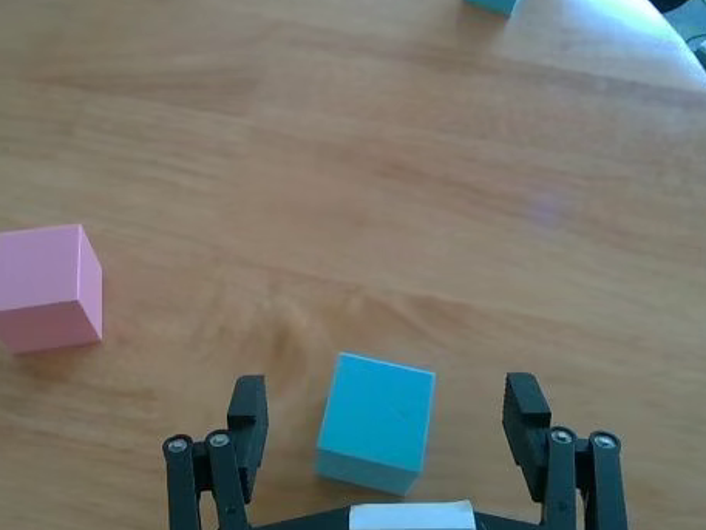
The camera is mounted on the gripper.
Going straight from the surface at (593, 214) to the light blue block at (377, 422) covers 15 centimeters.
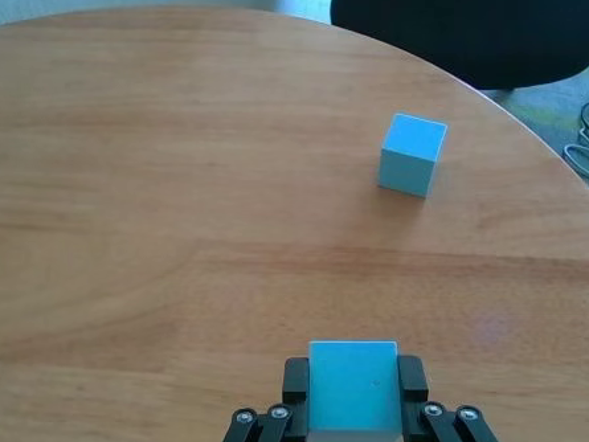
Going straight from the surface at (311, 183) to the surface at (455, 222) covers 8 centimeters.
